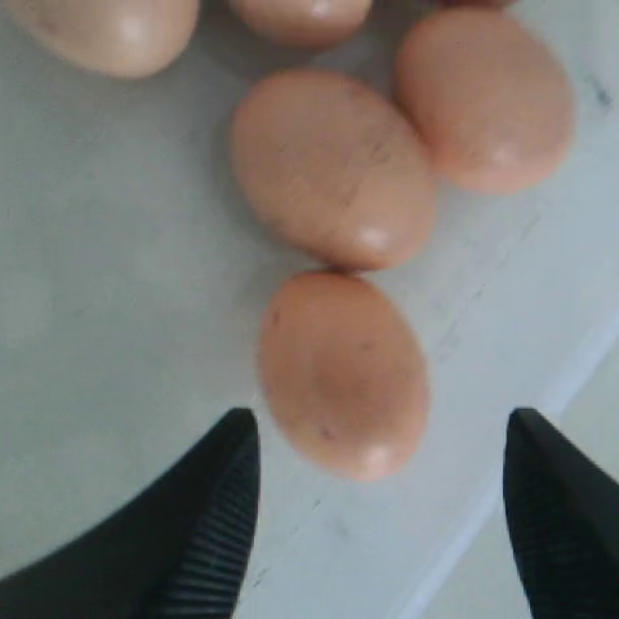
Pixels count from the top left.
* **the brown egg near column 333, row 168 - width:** 56mm.
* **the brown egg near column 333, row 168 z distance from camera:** 152mm.
